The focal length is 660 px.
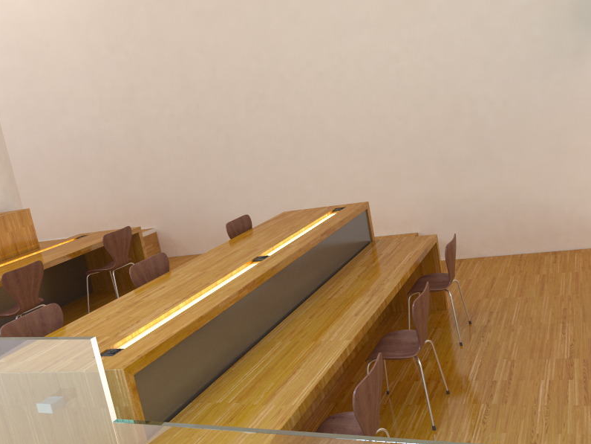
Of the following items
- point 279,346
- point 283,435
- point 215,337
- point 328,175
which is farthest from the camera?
point 328,175

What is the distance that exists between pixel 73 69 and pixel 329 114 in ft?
10.5

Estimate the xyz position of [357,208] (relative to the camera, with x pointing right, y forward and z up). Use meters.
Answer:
(0.48, 5.05, 0.10)

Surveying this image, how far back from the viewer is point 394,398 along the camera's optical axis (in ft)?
12.5

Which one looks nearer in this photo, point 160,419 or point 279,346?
point 160,419

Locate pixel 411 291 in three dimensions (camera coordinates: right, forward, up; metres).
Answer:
(0.81, 4.54, -0.48)

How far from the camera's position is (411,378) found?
4039 millimetres

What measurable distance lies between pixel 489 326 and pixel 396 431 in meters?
1.52

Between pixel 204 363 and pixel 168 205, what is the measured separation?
4.99m

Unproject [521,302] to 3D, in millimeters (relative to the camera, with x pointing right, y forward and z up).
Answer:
(1734, 4983, -615)

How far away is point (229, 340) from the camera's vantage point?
3174 millimetres

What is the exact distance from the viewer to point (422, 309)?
3.39 metres

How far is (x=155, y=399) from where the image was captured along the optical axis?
8.62 feet

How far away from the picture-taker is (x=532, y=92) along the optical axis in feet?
19.5

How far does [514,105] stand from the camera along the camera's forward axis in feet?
19.8

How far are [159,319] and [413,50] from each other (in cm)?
422

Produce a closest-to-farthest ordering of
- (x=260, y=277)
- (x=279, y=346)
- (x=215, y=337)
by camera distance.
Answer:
(x=215, y=337)
(x=279, y=346)
(x=260, y=277)

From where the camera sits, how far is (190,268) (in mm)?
4034

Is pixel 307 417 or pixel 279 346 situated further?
pixel 307 417

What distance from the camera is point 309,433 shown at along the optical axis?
6.57 feet

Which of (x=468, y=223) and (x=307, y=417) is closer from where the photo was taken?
(x=307, y=417)

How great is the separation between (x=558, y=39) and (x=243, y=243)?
3441mm

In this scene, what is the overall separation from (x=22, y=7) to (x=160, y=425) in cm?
708
